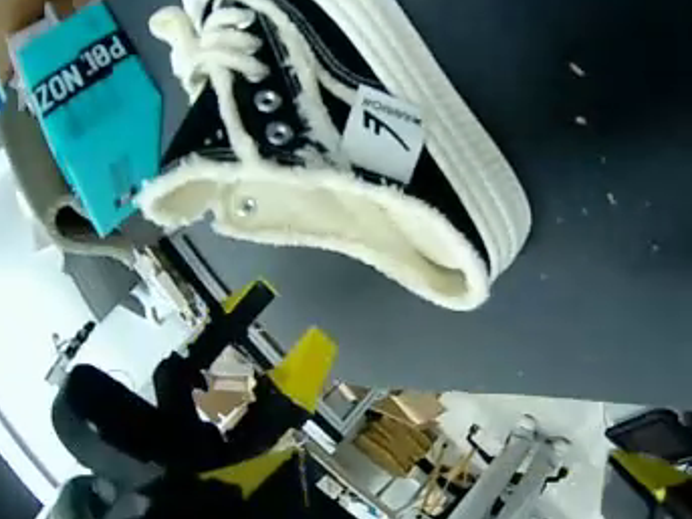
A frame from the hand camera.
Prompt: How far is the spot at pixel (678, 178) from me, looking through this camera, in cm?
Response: 13 cm, roughly.

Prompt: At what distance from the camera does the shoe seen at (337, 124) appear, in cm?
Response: Somewhere near 17 cm.

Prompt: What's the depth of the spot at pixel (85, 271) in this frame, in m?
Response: 2.67 m, roughly.

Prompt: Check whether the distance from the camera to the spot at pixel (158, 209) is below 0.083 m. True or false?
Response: false

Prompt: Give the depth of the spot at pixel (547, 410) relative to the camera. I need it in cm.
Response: Looks like 168 cm.

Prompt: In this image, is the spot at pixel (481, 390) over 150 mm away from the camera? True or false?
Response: true

